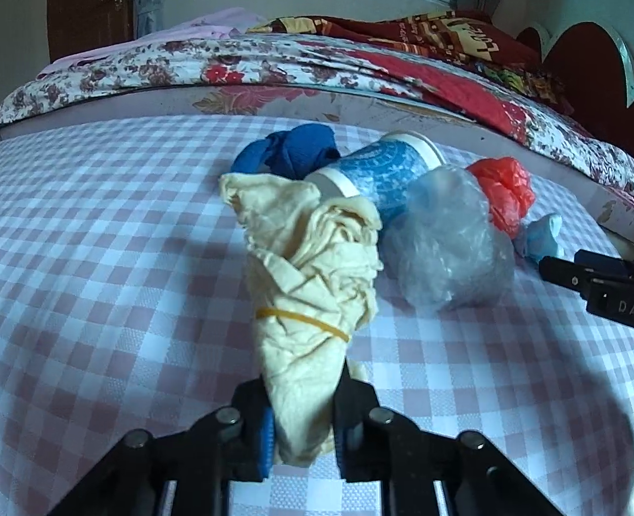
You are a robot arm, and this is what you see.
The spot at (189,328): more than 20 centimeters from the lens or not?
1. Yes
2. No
2.
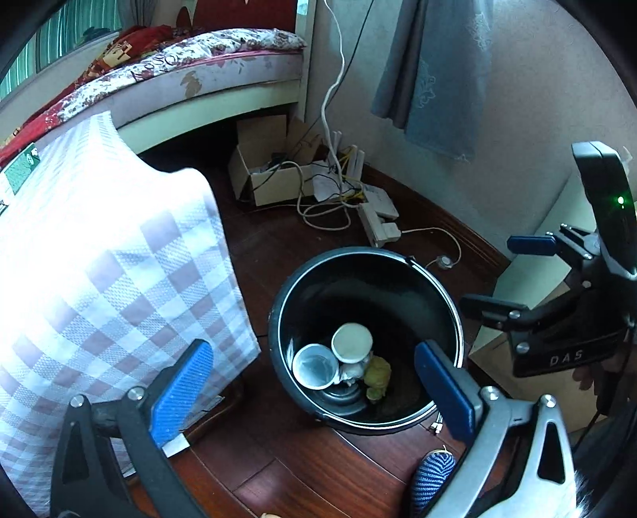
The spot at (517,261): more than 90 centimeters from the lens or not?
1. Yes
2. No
2.
